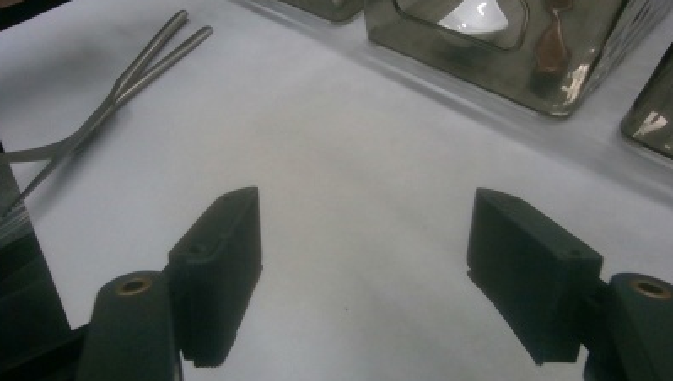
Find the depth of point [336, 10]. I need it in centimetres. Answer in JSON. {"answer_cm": 28.4}
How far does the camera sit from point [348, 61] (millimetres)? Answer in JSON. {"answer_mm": 263}
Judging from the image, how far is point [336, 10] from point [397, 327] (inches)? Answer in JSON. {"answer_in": 9.4}
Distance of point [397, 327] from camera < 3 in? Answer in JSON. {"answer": false}
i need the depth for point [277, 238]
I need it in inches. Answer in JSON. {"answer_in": 7.3}
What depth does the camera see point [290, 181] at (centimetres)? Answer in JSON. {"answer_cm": 20.7}
